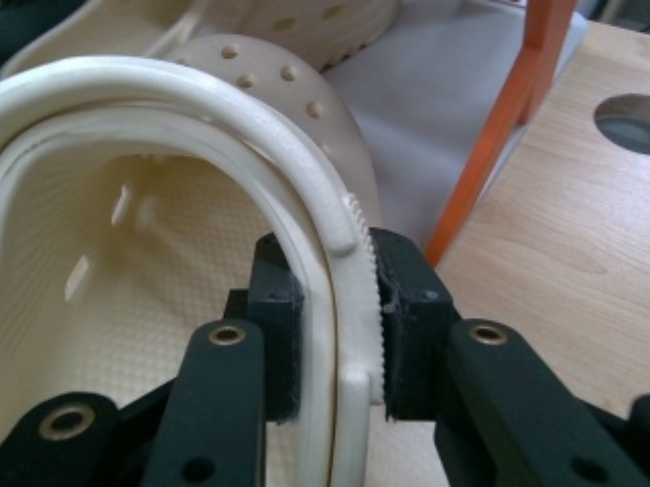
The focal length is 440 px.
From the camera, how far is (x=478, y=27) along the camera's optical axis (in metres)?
0.299

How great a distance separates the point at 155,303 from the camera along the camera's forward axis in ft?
0.603

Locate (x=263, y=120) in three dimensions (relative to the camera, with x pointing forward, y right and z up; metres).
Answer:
(0.079, -0.011, 0.022)

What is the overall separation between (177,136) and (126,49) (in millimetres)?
211

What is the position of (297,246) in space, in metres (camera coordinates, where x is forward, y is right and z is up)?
(0.084, -0.005, -0.001)

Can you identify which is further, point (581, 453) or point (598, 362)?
point (598, 362)

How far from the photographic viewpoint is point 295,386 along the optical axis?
0.080 metres

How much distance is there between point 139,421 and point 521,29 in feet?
1.068

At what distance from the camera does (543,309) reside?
196 mm

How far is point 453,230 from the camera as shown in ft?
0.612

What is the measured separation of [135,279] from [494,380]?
165 millimetres

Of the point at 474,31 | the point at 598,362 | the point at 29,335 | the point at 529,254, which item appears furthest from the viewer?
the point at 474,31

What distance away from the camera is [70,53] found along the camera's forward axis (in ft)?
0.754

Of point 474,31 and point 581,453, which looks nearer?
point 581,453

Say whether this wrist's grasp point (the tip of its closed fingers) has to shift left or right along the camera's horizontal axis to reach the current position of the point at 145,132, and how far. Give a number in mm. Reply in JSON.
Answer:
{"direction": "left", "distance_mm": 36}

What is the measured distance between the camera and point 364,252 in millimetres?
83

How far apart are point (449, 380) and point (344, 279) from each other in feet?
0.080

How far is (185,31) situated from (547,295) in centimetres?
20.2

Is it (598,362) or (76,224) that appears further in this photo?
(598,362)

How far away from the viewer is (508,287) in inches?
7.98

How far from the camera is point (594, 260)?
0.208 metres

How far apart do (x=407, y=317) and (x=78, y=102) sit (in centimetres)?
7.1

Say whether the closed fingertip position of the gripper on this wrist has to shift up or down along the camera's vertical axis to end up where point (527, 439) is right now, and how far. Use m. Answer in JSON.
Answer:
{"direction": "down", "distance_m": 0.016}

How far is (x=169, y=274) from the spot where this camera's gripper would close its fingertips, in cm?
10.6

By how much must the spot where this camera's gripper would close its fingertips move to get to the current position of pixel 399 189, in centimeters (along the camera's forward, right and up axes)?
(11.0, 3.5, 3.3)

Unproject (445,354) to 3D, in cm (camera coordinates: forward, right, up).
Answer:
(7.4, 2.0, -1.8)

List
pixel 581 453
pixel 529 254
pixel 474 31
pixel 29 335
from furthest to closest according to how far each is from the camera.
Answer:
1. pixel 474 31
2. pixel 529 254
3. pixel 29 335
4. pixel 581 453
